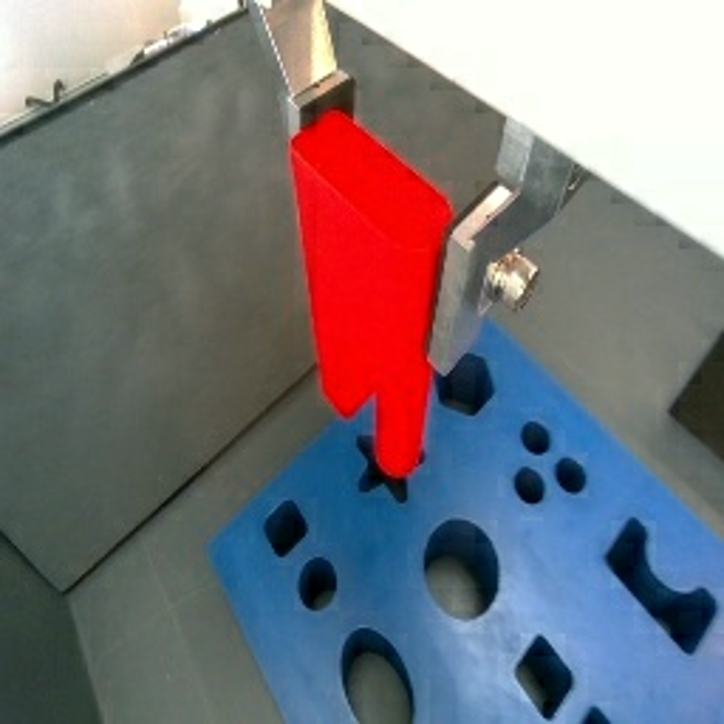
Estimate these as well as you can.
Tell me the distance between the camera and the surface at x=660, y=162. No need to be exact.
Seen from the camera, the surface at x=660, y=162 lies at a depth of 6 cm.
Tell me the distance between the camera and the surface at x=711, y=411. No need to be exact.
Seen from the camera, the surface at x=711, y=411 lies at a depth of 31 cm.
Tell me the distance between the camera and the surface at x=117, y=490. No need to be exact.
Seen from the camera, the surface at x=117, y=490 lies at a depth of 32 cm.
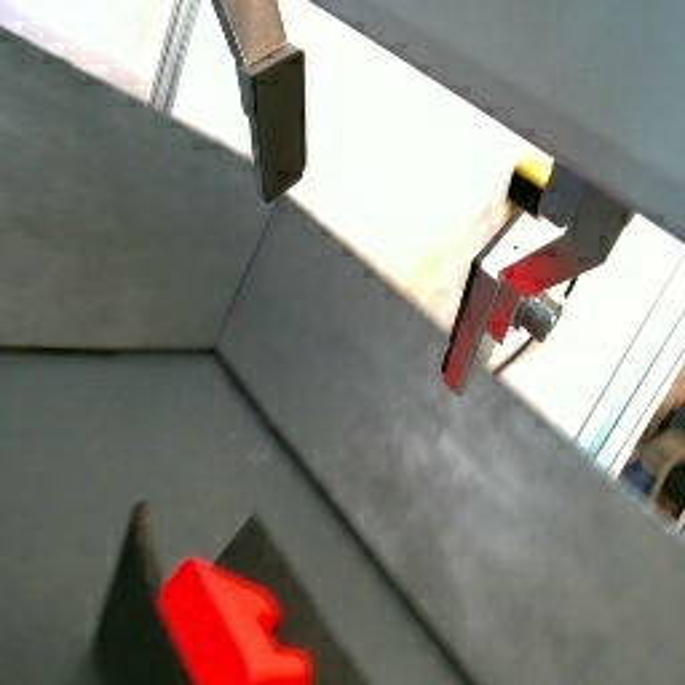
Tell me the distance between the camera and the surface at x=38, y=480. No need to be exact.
Seen from the camera, the surface at x=38, y=480 lies at a depth of 27 cm.
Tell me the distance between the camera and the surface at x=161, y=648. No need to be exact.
Seen from the camera, the surface at x=161, y=648 lies at a depth of 19 cm.
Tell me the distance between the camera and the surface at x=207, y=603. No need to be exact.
Seen from the camera, the surface at x=207, y=603 lies at a depth of 18 cm.
